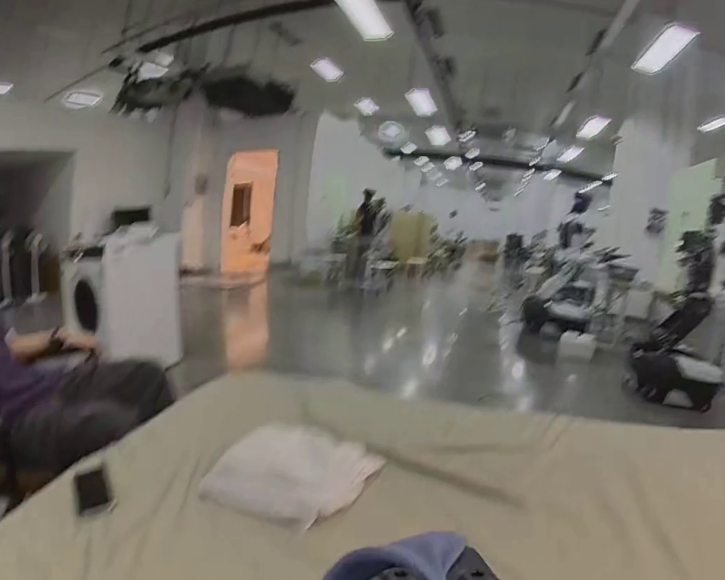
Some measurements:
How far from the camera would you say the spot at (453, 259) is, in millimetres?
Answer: Around 6936 millimetres.
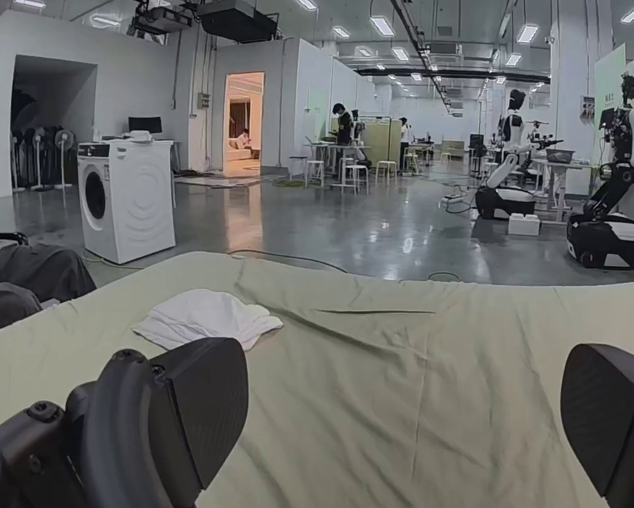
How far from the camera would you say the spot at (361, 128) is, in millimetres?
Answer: Around 6619 millimetres.
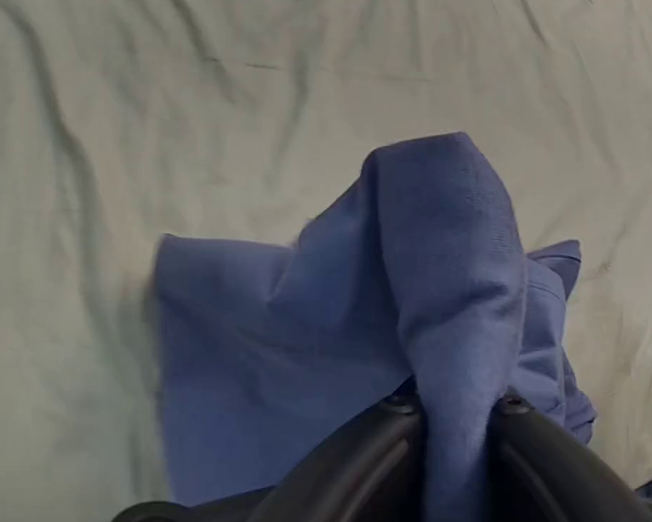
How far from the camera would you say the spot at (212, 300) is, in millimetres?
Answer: Around 203 millimetres.
